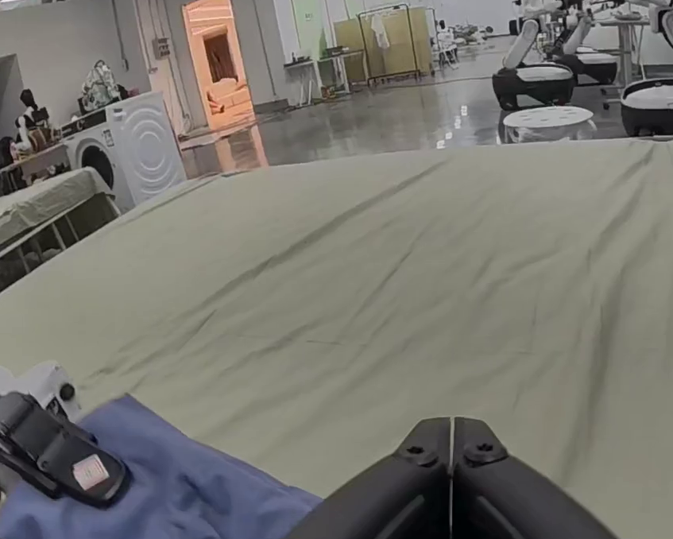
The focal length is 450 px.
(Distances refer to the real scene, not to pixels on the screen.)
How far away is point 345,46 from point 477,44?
230.0 centimetres

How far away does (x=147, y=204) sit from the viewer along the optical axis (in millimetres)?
1411

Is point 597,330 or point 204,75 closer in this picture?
point 597,330

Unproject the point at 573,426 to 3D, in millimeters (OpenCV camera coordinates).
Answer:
(173, 125, 298)

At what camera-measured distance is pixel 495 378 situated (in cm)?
37.1

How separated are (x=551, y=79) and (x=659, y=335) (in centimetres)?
354.4

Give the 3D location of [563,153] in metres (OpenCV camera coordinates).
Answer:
(0.501, -0.261, 0.891)

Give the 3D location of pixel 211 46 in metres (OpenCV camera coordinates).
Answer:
(-2.395, -3.817, 7.285)

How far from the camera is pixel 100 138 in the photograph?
104.81 inches

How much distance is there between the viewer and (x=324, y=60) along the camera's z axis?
707.9 centimetres

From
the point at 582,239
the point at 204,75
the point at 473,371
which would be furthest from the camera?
the point at 204,75

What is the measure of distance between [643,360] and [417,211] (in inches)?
19.53

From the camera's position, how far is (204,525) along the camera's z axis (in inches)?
12.30

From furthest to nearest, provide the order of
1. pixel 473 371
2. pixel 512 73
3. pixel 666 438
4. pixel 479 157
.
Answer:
1. pixel 512 73
2. pixel 479 157
3. pixel 473 371
4. pixel 666 438

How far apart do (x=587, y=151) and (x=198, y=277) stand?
83.9 centimetres

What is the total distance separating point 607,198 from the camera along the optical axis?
24.40 inches

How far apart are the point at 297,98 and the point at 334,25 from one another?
1.58 metres

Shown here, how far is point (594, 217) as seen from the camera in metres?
0.58

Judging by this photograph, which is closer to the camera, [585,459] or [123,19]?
[585,459]

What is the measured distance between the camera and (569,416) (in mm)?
307

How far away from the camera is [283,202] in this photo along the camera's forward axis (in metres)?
1.00

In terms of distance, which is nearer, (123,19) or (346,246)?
(346,246)

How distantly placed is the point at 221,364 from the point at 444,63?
7.35 meters
